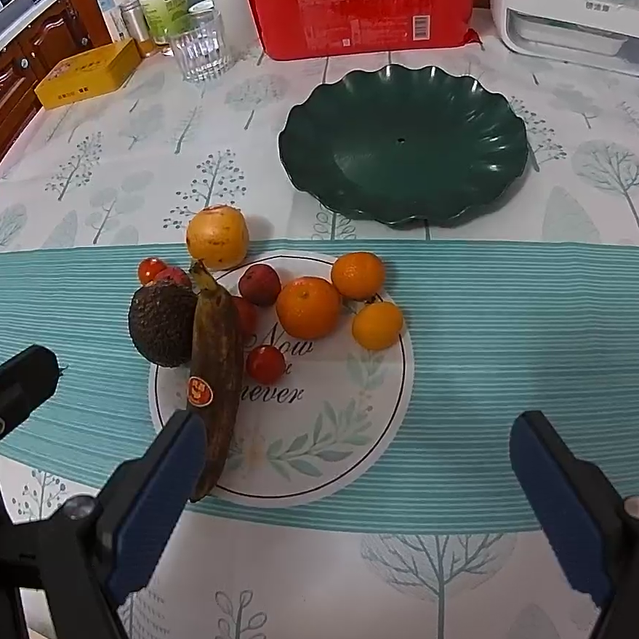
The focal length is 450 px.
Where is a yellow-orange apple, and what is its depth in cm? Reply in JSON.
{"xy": [217, 235], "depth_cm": 33.5}
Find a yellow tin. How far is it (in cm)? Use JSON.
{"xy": [89, 72], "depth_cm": 55.5}
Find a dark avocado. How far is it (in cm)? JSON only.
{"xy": [163, 322], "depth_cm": 28.3}
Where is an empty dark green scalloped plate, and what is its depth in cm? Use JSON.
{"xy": [403, 147], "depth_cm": 42.4}
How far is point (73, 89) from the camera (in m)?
0.575
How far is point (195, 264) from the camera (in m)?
0.271
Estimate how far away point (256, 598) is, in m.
0.236
